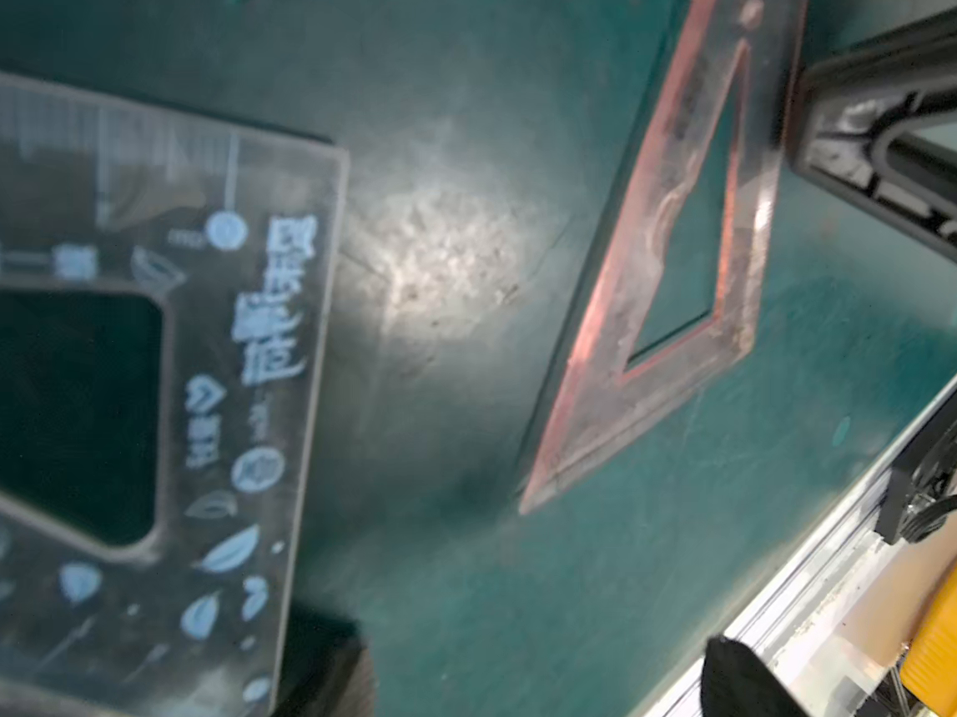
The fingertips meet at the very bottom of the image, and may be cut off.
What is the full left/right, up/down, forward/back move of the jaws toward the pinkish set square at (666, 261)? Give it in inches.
0.9 right, 2.2 up, 1.4 forward
